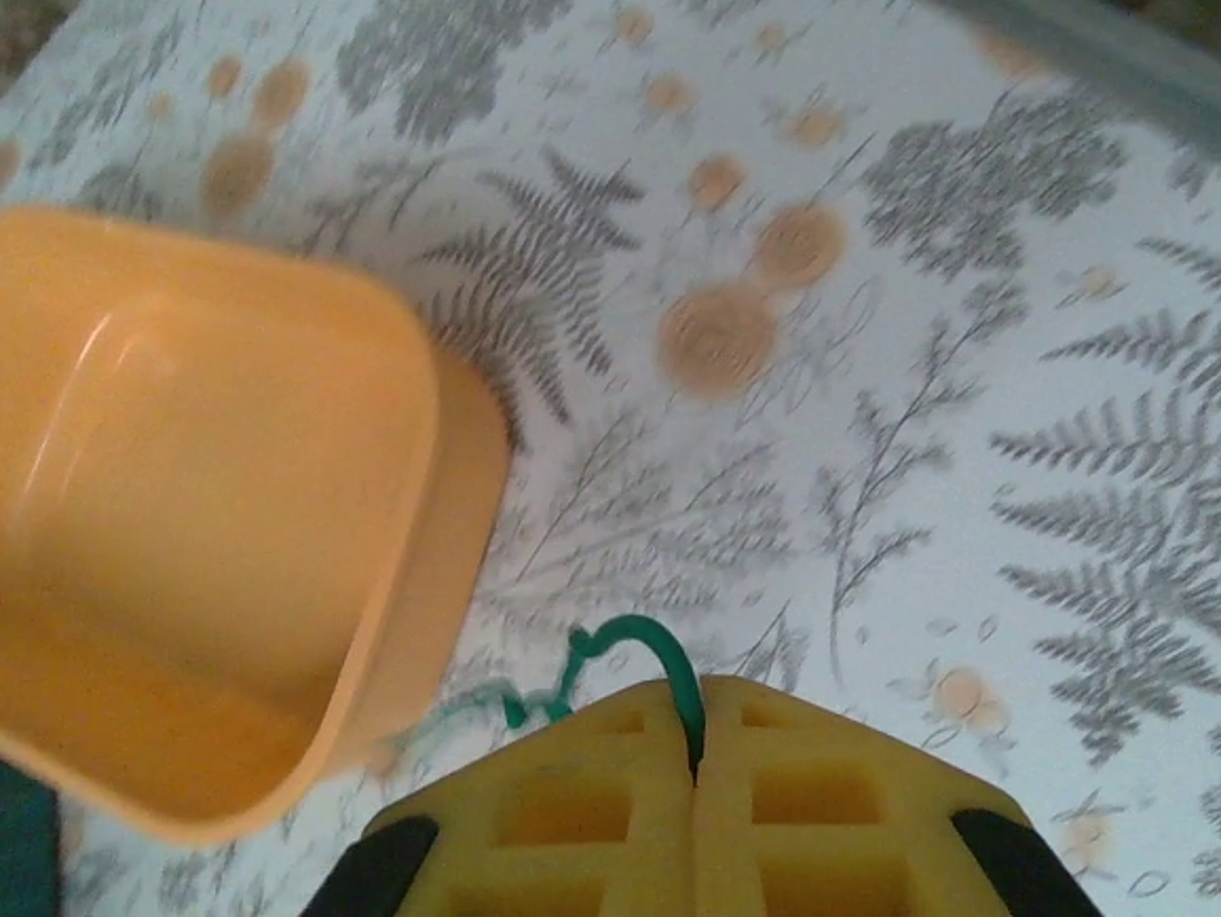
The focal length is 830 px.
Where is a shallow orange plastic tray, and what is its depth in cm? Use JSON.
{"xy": [250, 468], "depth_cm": 31.4}
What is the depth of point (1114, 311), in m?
0.237
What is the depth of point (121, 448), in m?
0.335
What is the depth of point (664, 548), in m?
0.261
